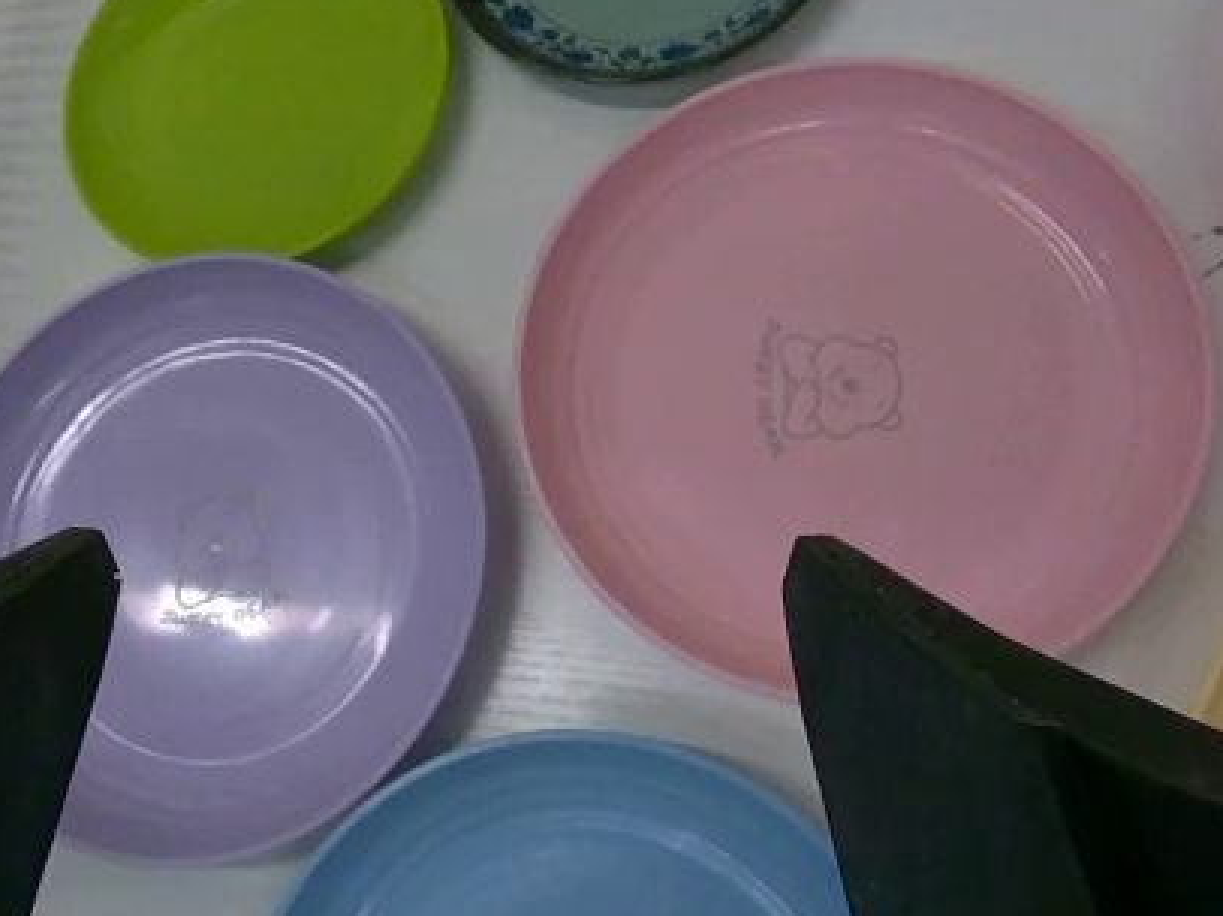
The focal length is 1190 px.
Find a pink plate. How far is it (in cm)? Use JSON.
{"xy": [863, 305], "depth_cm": 37.6}
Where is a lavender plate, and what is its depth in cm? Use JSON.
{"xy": [233, 417], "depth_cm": 41.4}
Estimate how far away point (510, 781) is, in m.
0.349
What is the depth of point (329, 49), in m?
0.441
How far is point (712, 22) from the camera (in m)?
0.410
